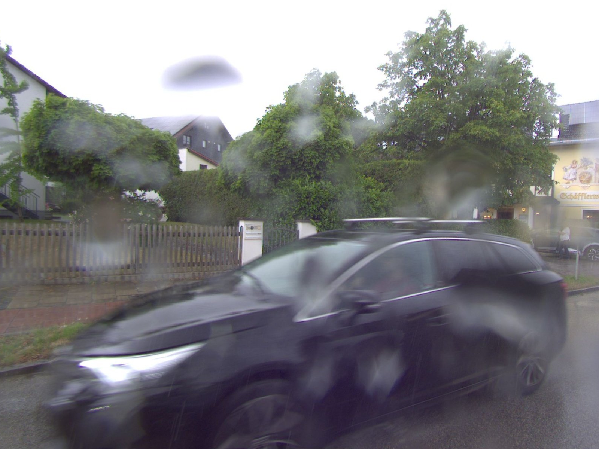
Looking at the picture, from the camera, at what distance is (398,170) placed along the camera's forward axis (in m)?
11.7

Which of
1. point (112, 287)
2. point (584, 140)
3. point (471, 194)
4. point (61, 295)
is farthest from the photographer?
point (584, 140)

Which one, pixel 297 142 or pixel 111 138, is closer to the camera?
pixel 297 142

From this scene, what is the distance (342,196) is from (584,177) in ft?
71.1

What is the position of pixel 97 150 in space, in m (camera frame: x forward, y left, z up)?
(10.35, 5.43, 1.92)

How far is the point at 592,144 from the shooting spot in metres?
22.7

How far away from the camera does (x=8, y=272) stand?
6.89 m

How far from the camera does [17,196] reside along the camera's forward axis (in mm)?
15683

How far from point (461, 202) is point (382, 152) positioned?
488 centimetres

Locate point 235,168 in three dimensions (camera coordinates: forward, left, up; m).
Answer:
(10.00, 1.70, 1.43)

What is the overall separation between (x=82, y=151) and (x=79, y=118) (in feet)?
2.72

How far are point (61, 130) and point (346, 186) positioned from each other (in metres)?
7.65

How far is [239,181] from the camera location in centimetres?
995

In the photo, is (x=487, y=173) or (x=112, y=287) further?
(x=487, y=173)

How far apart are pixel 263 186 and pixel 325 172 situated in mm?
1679

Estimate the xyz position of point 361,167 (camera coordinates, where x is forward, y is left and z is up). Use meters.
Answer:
(12.79, -2.17, 1.91)

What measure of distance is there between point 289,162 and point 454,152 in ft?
25.5

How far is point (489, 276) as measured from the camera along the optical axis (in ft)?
11.4

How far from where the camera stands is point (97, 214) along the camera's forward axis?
11.7m

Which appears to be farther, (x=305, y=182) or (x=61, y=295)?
(x=305, y=182)

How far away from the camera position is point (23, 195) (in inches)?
756

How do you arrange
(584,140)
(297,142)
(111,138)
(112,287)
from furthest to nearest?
(584,140) > (111,138) > (297,142) > (112,287)

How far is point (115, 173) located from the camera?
34.7 ft
